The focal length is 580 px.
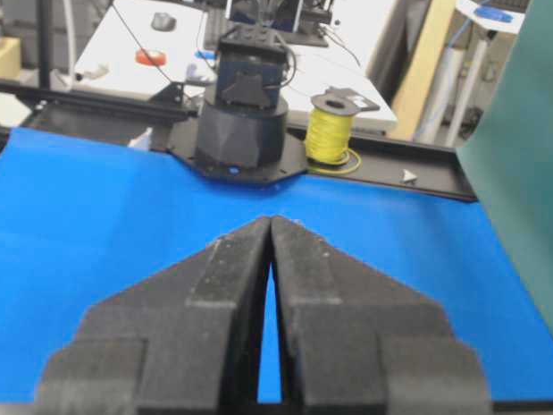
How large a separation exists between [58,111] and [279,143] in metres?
0.354

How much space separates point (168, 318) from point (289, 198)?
0.689m

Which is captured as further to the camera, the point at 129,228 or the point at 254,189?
the point at 254,189

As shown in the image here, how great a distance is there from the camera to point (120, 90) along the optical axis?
1.016 m

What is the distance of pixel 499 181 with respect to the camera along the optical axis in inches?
29.58

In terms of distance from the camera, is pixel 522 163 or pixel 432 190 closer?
pixel 522 163

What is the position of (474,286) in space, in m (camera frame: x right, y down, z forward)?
(0.227, 0.091, 0.666)

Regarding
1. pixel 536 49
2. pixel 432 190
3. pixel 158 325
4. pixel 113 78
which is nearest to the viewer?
pixel 158 325

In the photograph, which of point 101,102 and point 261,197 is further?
point 101,102

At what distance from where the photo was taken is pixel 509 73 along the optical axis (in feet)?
2.445

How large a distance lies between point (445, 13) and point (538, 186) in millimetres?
1547

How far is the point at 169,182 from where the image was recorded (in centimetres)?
75.0

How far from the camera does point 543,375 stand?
0.560 m

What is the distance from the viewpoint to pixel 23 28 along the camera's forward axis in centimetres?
278.5

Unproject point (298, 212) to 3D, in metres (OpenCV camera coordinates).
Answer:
(0.028, 0.006, 0.740)

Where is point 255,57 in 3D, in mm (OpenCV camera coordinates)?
(-26, -183, 712)

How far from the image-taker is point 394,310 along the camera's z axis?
3.24 inches

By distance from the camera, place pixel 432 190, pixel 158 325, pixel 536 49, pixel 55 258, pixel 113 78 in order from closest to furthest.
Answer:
pixel 158 325 → pixel 55 258 → pixel 536 49 → pixel 432 190 → pixel 113 78

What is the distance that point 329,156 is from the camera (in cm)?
86.8

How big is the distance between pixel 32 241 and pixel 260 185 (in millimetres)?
294

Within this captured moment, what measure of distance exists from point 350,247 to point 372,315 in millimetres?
614

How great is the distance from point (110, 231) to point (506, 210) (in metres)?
0.480

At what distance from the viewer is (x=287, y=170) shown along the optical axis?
0.802 metres
